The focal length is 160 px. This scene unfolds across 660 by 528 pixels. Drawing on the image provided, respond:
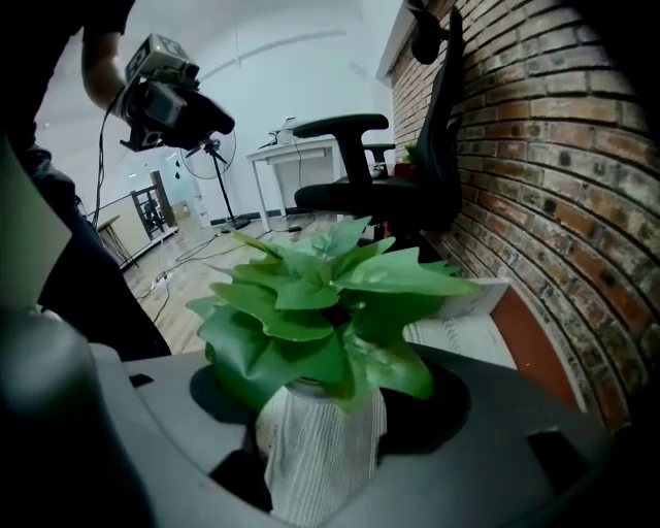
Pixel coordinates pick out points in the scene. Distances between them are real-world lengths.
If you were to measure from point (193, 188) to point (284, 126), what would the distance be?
2.347 metres

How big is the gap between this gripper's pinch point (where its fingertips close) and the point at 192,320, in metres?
0.981

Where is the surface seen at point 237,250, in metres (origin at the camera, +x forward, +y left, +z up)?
(1.295, 0.818, 0.119)

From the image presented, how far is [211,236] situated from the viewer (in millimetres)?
1753

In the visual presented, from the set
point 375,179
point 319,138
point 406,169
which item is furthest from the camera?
point 319,138

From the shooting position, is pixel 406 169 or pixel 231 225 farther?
pixel 231 225

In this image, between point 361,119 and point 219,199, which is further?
point 219,199

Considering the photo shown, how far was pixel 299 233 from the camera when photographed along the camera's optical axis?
1.427 m

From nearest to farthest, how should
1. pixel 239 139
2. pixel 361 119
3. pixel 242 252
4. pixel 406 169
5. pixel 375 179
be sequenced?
pixel 361 119, pixel 375 179, pixel 406 169, pixel 242 252, pixel 239 139

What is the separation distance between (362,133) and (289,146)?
3.458 feet

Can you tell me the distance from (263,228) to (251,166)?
67.8 cm

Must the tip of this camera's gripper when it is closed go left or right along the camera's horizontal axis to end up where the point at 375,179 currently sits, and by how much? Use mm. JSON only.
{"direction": "right", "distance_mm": 220}

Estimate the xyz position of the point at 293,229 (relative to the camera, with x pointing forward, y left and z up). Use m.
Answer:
(1.483, 0.342, 0.329)

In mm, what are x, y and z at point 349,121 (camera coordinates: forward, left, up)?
(271, -45, 310)

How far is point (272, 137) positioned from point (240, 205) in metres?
1.202

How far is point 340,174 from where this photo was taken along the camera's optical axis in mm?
1186

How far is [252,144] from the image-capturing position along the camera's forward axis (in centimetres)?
149.0

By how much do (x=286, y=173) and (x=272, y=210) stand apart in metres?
0.526

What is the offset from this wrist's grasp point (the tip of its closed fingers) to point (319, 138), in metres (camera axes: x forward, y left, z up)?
(0.895, 0.064, 0.996)

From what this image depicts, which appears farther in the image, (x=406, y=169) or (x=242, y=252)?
(x=242, y=252)

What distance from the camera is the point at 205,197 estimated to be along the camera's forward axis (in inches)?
79.58

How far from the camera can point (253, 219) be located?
2.071 meters

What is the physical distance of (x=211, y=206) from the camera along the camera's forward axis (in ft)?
6.872

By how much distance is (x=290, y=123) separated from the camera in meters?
1.054

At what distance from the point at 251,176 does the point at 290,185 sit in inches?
21.61

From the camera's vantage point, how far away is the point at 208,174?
5.369ft

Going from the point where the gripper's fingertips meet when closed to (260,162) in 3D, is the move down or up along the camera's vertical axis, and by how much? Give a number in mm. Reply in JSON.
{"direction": "up", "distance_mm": 1262}
